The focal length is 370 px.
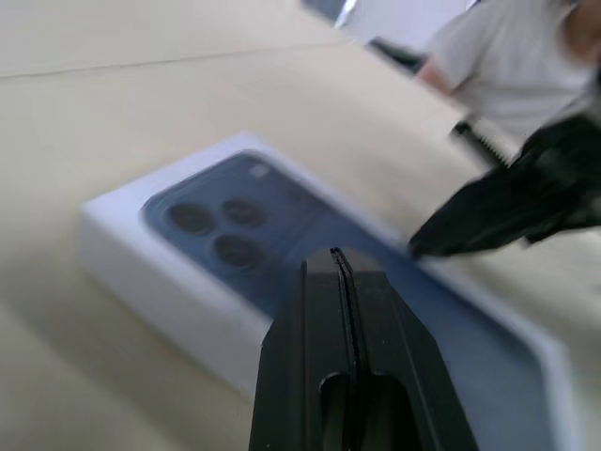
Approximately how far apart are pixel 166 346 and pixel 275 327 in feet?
0.190

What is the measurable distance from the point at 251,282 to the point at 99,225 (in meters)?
0.048

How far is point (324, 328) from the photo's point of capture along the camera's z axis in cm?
6.5

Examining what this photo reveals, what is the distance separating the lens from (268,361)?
62 mm

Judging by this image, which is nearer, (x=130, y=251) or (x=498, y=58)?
(x=130, y=251)

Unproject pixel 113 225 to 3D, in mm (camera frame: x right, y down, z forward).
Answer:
(-56, -1, 109)

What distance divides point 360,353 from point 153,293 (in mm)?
74

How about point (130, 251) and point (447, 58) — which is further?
point (447, 58)

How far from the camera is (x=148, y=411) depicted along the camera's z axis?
0.097 m

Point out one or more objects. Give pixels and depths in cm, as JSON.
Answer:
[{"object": "seated person", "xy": [512, 56], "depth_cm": 76.5}]

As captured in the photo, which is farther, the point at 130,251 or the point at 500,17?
the point at 500,17

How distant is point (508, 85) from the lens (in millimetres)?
782

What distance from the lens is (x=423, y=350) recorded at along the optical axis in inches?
2.47

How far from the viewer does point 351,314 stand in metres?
0.069

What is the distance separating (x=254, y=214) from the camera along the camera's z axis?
136 mm

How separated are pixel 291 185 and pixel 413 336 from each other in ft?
0.344

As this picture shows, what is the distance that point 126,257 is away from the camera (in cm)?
11.0

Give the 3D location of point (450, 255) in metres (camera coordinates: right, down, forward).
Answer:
(0.066, 0.012, 0.164)
